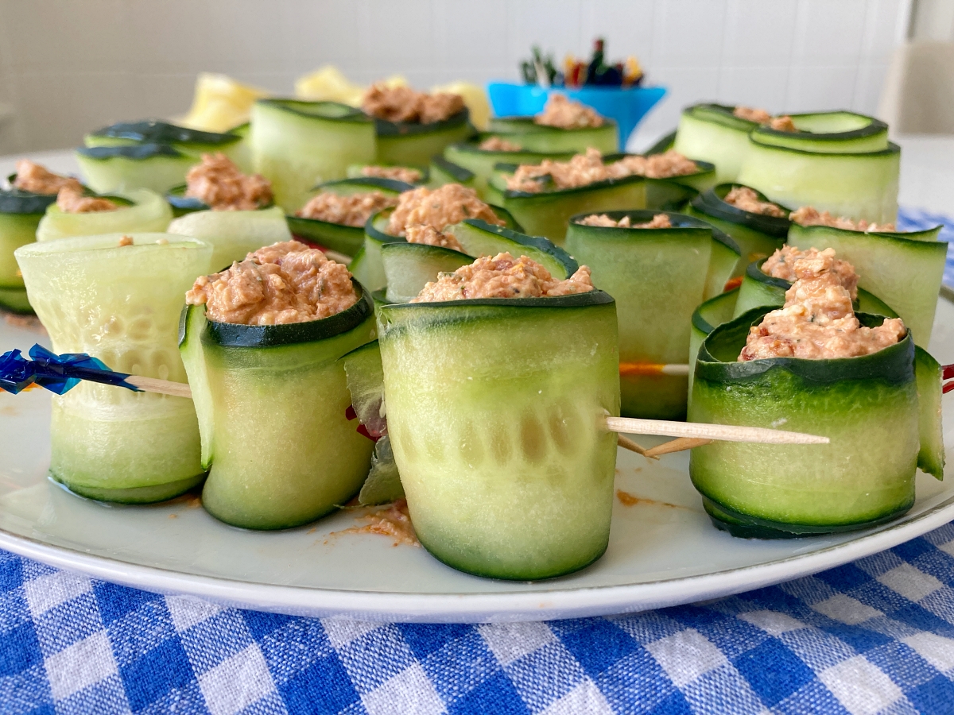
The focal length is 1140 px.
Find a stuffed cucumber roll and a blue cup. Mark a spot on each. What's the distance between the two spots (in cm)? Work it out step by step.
Stuffed cucumber roll: at (505, 416), depth ≈ 17.2 cm
Blue cup: at (587, 95), depth ≈ 46.6 cm
Gap in the image plane ≈ 12.3 cm
Depth gap = 46.6 - 17.2 = 29.4 cm
Distance = √(gap in the image plane² + depth gap²) = √(12.3² + 29.4²) = 31.9 cm
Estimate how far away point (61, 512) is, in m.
0.196
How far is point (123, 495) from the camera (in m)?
0.200
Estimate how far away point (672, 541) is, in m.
0.188
